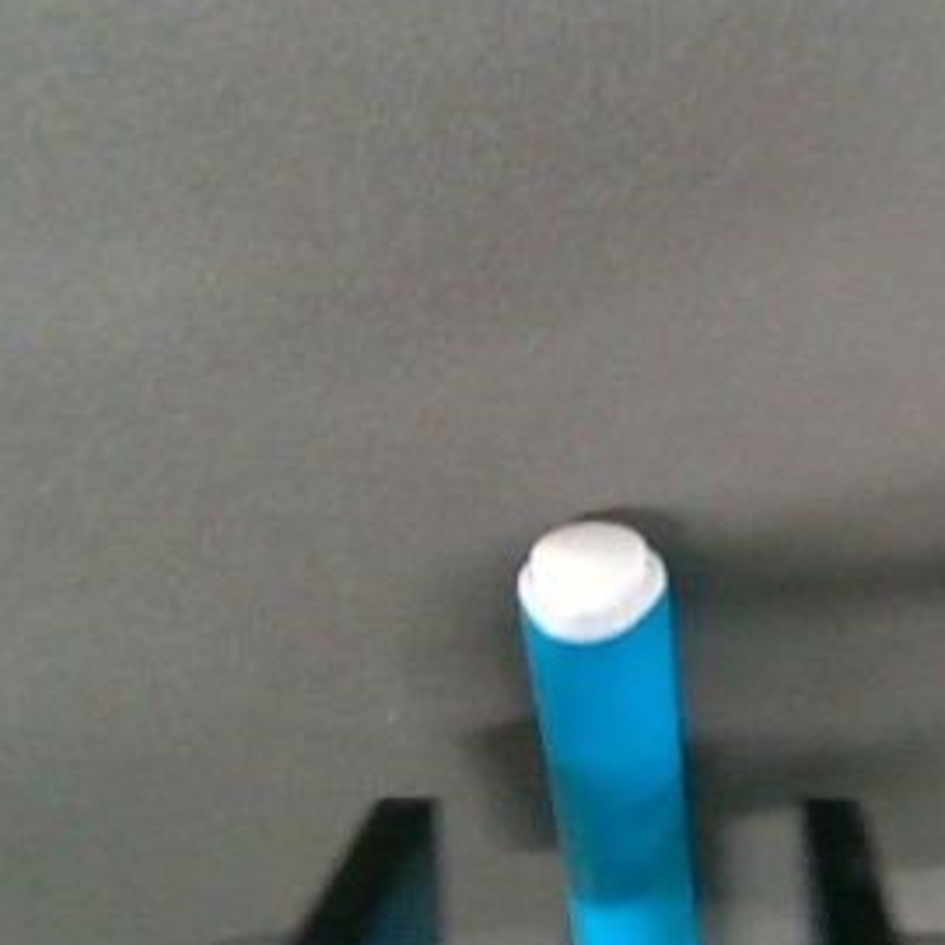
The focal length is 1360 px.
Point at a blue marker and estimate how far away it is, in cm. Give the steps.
Position in the image: (617, 866)
Endpoints: (570, 893), (695, 879)
Size in the image = √((695 − 570)² + (893 − 879)²) = 126 px
Real size ≈ 1.4 cm
Distance = focal length × real size ÷ size in the image = 1360 × 1.4 ÷ 126 = 15.1 cm
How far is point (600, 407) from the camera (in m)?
0.128
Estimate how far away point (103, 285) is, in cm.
12.5
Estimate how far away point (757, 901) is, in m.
0.162
